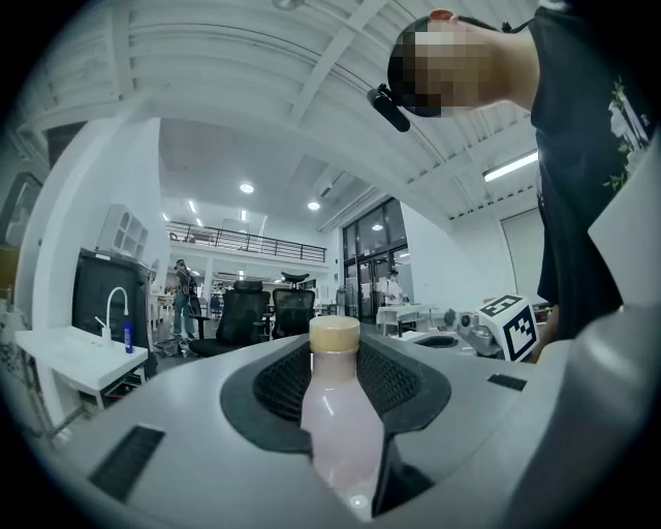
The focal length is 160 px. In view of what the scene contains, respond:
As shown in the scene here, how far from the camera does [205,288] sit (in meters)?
4.845

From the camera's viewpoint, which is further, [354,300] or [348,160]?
[354,300]

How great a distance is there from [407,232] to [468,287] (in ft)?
7.539

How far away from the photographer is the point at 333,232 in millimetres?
8042

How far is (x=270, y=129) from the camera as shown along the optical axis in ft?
3.790

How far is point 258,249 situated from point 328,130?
6195 millimetres

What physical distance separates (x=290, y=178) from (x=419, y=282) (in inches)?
235.60

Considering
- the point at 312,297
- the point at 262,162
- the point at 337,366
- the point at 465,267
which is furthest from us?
the point at 262,162

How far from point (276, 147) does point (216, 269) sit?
208.40 inches

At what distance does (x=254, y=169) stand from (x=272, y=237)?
3.091 metres

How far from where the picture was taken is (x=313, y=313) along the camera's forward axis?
6.244 feet

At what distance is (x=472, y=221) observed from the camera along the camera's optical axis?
2891 millimetres

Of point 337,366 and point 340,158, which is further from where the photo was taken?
point 340,158

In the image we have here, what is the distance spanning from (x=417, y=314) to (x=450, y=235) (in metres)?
2.166

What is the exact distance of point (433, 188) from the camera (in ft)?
7.445

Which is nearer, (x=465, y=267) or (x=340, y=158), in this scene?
(x=340, y=158)

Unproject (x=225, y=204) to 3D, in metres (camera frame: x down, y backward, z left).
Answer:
(-2.760, -6.216, 4.997)

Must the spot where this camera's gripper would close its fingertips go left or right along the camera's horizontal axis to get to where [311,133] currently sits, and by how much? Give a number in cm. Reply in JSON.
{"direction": "left", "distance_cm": 22.0}

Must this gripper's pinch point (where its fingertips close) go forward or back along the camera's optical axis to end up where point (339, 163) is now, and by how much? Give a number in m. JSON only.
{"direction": "forward", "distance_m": 1.539}

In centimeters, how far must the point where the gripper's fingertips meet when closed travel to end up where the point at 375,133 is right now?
206.4

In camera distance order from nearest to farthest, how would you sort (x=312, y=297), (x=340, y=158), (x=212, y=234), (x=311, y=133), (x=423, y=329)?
(x=311, y=133) < (x=340, y=158) < (x=312, y=297) < (x=423, y=329) < (x=212, y=234)

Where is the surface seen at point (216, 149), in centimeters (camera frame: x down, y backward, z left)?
(-391.6, -391.0, 399.4)

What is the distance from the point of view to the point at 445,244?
11.378 ft

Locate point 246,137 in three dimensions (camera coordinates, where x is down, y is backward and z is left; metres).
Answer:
(-3.987, -3.800, 2.744)

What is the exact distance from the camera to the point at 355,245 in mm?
6993

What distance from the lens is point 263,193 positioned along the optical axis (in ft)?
20.788

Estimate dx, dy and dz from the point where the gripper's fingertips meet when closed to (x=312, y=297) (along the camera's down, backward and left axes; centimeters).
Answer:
(39.1, -188.3, 27.1)
